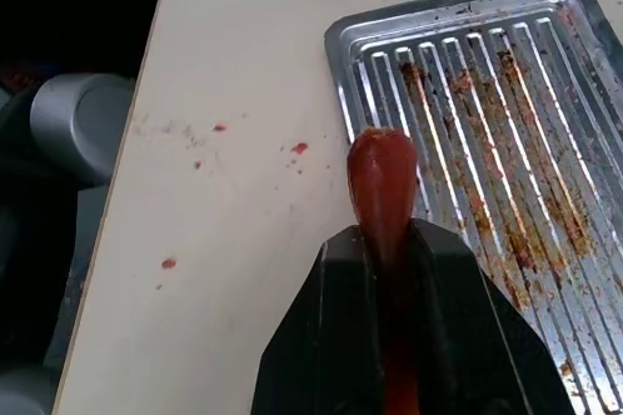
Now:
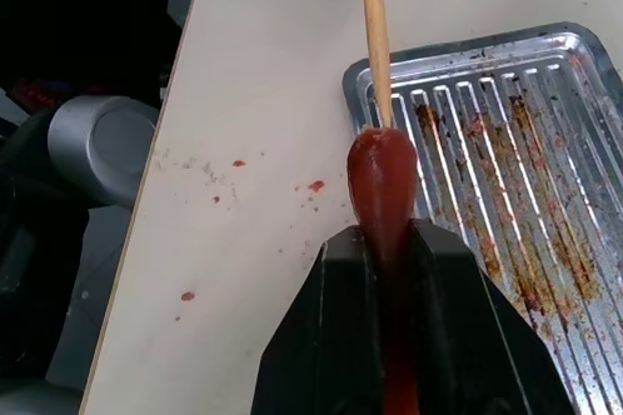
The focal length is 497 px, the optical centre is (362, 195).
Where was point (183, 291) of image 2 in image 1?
[163, 258]
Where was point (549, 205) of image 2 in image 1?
[540, 161]
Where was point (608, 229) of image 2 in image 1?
[602, 183]
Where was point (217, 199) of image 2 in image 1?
[198, 164]
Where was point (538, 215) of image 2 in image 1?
[529, 171]
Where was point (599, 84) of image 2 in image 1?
[591, 36]
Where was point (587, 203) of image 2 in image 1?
[579, 157]
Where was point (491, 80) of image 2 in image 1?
[478, 36]
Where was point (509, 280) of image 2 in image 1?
[500, 238]
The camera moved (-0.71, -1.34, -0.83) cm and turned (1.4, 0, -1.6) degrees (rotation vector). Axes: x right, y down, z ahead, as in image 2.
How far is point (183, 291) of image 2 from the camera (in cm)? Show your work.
Match in image 1: (163, 258)
Lens distortion: small
Corrected for the turn = (163, 258) rotated by (-1.4, 0, 1.6) degrees = (160, 265)
Shift in y = 265 - 291 = -26 px
Pixels from centre = 265 - 195 = 70 px
Depth = (focal length · move down - pixels from centre · move ahead) / shift = (497 · (-1.34) - 70 · (-0.83)) / (-26) = (-665.98 - (-58.1)) / (-26) = -607.88 / (-26) = 23.4 cm
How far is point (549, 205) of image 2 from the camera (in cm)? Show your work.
Match in image 1: (540, 161)
Lens distortion: small
Corrected for the turn = (540, 161) rotated by (-1.4, 0, 1.6) degrees = (540, 178)
Shift in y = 178 - 205 = -27 px
Pixels from centre = 178 - 195 = -17 px
Depth = (focal length · move down - pixels from centre · move ahead) / shift = (497 · (-1.34) - (-17) · (-0.83)) / (-27) = (-665.98 - 14.11) / (-27) = -680.09 / (-27) = 25.2 cm
